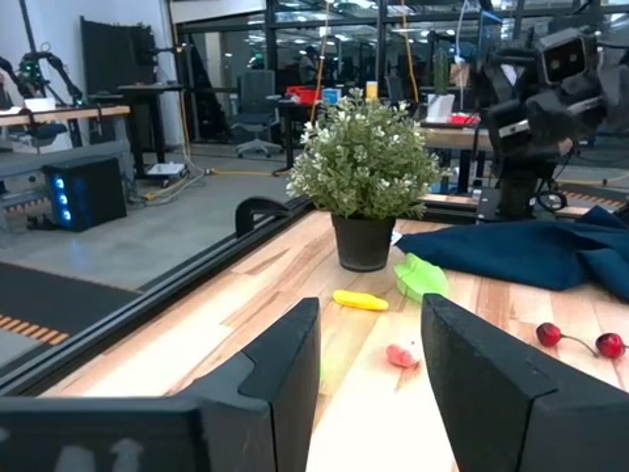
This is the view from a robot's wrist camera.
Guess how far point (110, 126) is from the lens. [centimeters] about 365.8 centimeters
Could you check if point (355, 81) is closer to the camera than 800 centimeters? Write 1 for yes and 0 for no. 1
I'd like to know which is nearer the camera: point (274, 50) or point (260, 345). point (260, 345)
